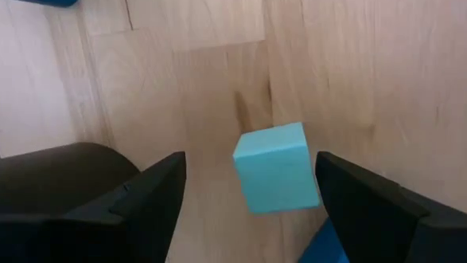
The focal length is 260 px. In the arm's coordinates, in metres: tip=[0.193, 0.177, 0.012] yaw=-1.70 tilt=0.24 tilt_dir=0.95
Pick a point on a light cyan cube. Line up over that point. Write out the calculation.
Light cyan cube: at (274, 167)
Where the gripper would land: (252, 161)
Offset right in the image ≈ 0.010 m
Offset up in the image ≈ 0.000 m
Image right, in the arm's axes = (cos(yaw), sin(yaw)) = (cos(-1.70), sin(-1.70)) = (-0.129, -0.992)
Image up, in the arm's axes = (-sin(yaw), cos(yaw)) = (0.992, -0.129)
Move = offset right * image right + offset up * image up = 0.010 * (-0.129, -0.992) + 0.000 * (0.992, -0.129) = (-0.001, -0.010) m
Target = tip + move = (0.193, 0.177) + (-0.001, -0.010) = (0.192, 0.167) m
Distance to move = sqrt((-0.001)^2 + (-0.010)^2) = 0.010 m
Already lined up (within 0.02 m)? 0.010 < 0.02, so yes
